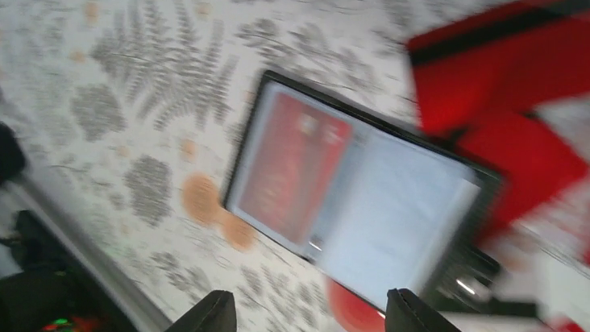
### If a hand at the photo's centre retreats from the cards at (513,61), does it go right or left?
left

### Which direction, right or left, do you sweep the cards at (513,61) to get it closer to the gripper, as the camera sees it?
left

